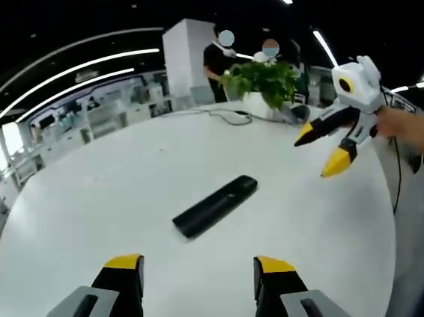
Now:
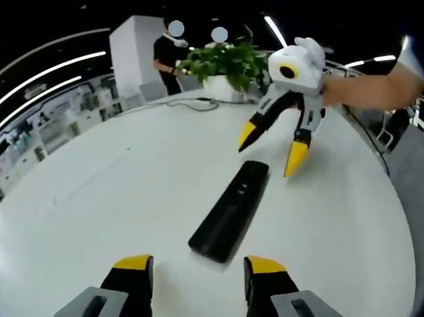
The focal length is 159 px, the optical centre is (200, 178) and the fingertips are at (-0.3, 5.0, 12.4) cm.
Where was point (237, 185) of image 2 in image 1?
[225, 193]
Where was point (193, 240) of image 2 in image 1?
[176, 219]
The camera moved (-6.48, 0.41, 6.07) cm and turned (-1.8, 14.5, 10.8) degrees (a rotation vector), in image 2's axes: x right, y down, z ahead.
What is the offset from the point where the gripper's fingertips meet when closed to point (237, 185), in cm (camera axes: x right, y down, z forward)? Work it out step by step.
Same point in image 1: (225, 193)
Lens distortion: small
With the camera's turn undone = (225, 193) rotated by (1.8, -14.5, -10.8) degrees = (187, 187)
Shift in x = 187 - 237 = -50 px
Pixels from centre = 187 - 200 = -13 px
Depth = (focal length * move right - pixels from centre * move ahead) / shift = (159 * (-6.48) - (-13) * 6.07) / (-50) = (-1030.32 - (-78.91)) / (-50) = -951.41 / (-50) = 19.0 cm
Right of the camera = (x - centre x) * depth / focal length = (237 - 200) * 19.0 / 159 = 4.4 cm
Down from the camera = (y - centre y) * depth / focal length = (185 - 178) * 19.0 / 159 = 0.8 cm
Offset = (right, down, depth) - fingertips = (4.4, 0.8, 19.0) - (-0.3, 5.0, 12.4) = (4.7, -4.2, 6.6) cm
Between the fingers? no
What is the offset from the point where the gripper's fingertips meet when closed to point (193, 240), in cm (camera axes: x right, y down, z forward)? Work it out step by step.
Same point in image 1: (176, 219)
Lens distortion: small
With the camera's turn undone = (176, 219) rotated by (1.8, -14.5, -10.8) degrees = (141, 224)
Shift in x = 141 - 193 = -52 px
Pixels from centre = 141 - 200 = -59 px
Depth = (focal length * move right - pixels from centre * move ahead) / shift = (159 * (-6.48) - (-59) * 6.07) / (-52) = (-1030.32 - (-358.13)) / (-52) = -672.19 / (-52) = 12.9 cm
Right of the camera ~ -0.6 cm
Down from the camera ~ 5.3 cm
Offset = (right, down, depth) - fingertips = (-0.6, 5.3, 12.9) - (-0.3, 5.0, 12.4) = (-0.3, 0.3, 0.5) cm
Between the fingers? yes
